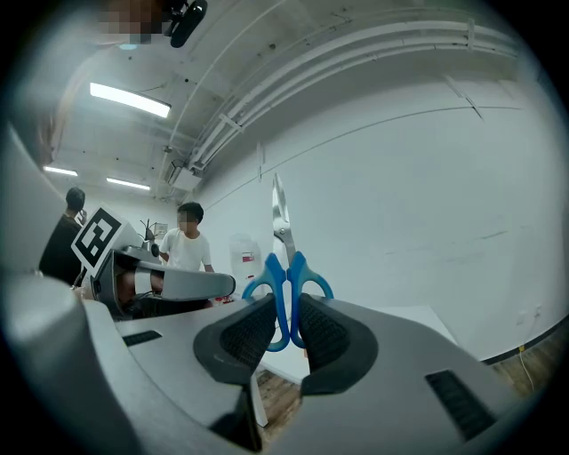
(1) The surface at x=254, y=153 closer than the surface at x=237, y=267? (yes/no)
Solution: no
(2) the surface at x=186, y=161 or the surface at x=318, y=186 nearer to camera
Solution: the surface at x=318, y=186
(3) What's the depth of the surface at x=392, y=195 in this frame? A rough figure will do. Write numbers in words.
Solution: eighty-one centimetres
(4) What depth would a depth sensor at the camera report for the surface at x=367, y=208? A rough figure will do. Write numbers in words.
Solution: ninety-two centimetres
